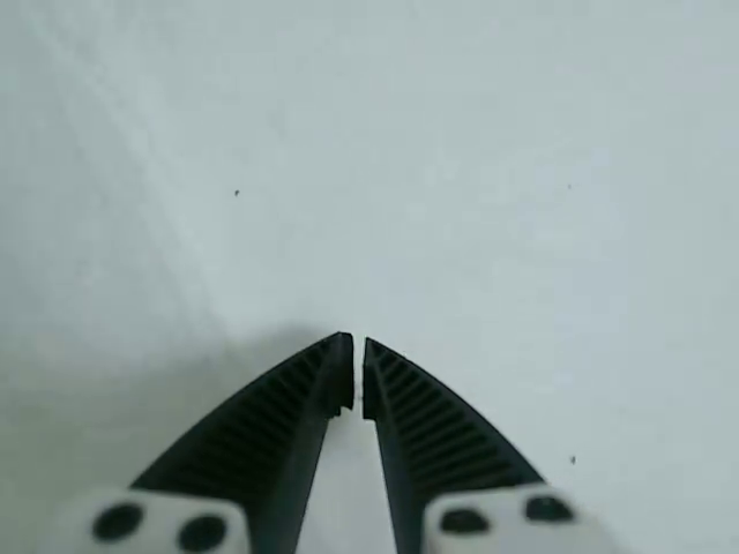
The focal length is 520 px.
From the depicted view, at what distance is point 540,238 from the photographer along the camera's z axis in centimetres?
14.3

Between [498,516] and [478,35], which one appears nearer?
[498,516]

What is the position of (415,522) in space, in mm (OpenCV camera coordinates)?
(5, 38, 81)

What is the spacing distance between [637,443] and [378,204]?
0.325 feet

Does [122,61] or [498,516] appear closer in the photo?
[498,516]

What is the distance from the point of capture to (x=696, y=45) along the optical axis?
151 millimetres

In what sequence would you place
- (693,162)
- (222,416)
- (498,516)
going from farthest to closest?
(693,162)
(222,416)
(498,516)

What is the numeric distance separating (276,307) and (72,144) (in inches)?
2.45

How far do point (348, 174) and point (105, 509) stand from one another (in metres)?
0.091

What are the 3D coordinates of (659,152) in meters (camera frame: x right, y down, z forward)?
(0.079, -0.035, 0.149)

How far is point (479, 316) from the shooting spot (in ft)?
0.462

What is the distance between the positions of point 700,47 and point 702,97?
1.5 cm

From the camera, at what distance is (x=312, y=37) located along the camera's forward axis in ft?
0.442

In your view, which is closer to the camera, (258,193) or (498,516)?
(498,516)

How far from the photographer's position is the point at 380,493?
136 millimetres

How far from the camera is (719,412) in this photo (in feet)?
0.495

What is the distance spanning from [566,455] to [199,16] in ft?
0.492

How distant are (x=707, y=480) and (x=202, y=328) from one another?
0.147 meters

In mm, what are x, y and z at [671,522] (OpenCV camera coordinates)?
(83, 70, 148)

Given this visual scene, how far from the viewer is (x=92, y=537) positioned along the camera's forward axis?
69 millimetres

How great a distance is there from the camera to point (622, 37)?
0.147m

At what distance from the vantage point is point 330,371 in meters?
0.117

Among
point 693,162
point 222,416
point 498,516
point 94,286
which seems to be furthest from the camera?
point 693,162
